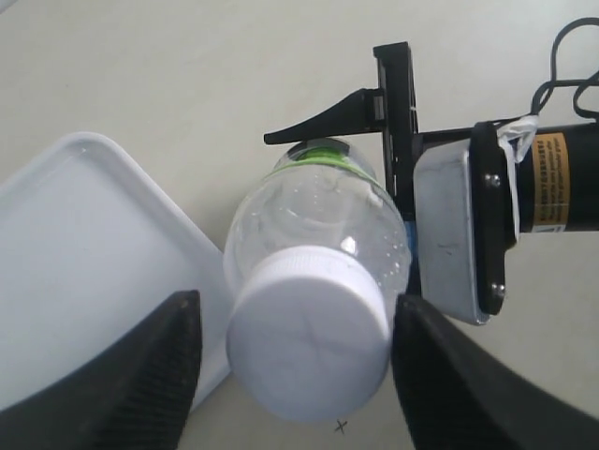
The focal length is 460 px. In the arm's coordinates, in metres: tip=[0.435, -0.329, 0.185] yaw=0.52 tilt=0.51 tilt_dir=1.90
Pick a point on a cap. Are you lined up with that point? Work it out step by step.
Cap: at (310, 342)
Where the gripper would land: (304, 327)
Offset right in the image ≈ -0.001 m
Offset up in the image ≈ -0.002 m
Image right, in the arm's axes = (cos(yaw), sin(yaw)) = (cos(0.52), sin(0.52)) = (0.868, 0.497)
Image up, in the arm's axes = (-sin(yaw), cos(yaw)) = (-0.497, 0.868)
Move = offset right · image right + offset up · image up = -0.001 · (0.868, 0.497) + (-0.002) · (-0.497, 0.868) = (0.000, -0.002) m
New position = tip + move = (0.435, -0.329) + (0.000, -0.002) = (0.435, -0.331) m
Length of the move = √(0.000² + (-0.002)²) = 0.002 m
Lined up (within 0.02 m)? 0.002 < 0.02, so yes
